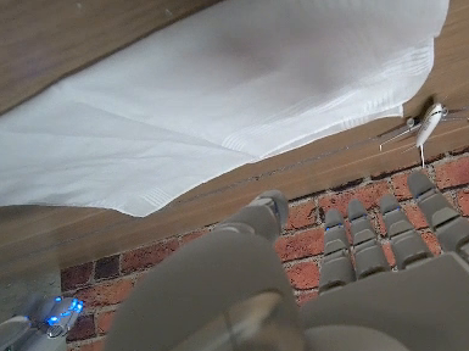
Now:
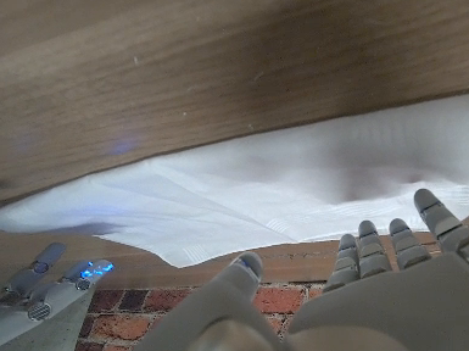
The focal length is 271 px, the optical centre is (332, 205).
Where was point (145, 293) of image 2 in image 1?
[117, 257]
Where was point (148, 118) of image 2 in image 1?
[33, 21]
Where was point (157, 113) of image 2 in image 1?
[43, 11]
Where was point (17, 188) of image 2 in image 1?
out of view
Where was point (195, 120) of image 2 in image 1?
[96, 13]
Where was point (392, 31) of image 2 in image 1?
out of view
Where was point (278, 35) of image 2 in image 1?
out of view
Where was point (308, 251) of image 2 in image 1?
[273, 168]
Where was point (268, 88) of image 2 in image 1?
out of view
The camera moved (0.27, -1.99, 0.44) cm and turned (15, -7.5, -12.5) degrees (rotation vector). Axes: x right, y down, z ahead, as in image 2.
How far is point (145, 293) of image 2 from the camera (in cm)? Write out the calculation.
In image 1: (117, 257)
Lens distortion: small, but non-square pixels can throw off triangulation
Depth by eye ≈ 80.6 cm
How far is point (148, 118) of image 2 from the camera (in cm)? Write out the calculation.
In image 1: (33, 21)
Lens distortion: small, but non-square pixels can throw off triangulation
Depth by eye ≈ 14.8 cm
